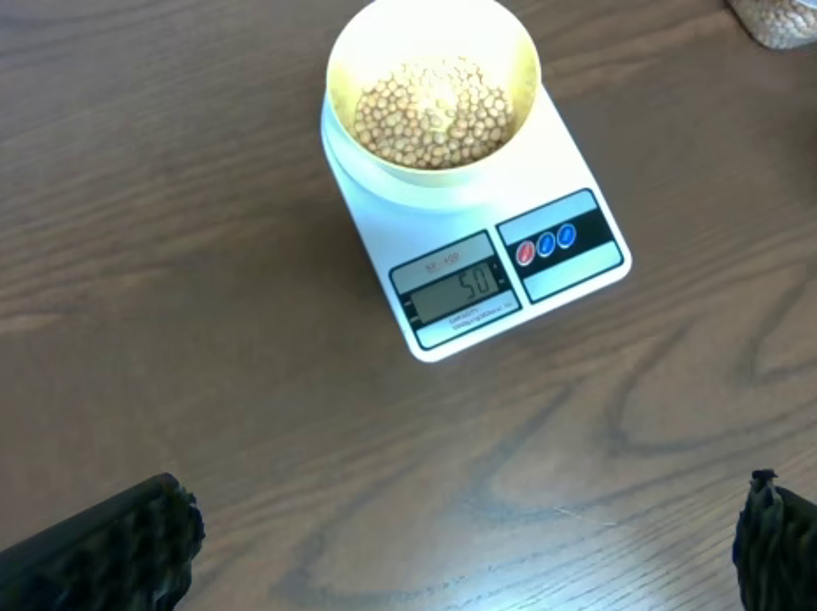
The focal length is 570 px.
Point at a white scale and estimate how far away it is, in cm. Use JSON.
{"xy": [498, 246], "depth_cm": 35.7}
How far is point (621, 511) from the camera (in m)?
0.339
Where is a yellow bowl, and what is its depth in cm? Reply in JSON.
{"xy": [401, 32], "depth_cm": 34.5}
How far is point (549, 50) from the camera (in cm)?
41.6
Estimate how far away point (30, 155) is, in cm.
38.8
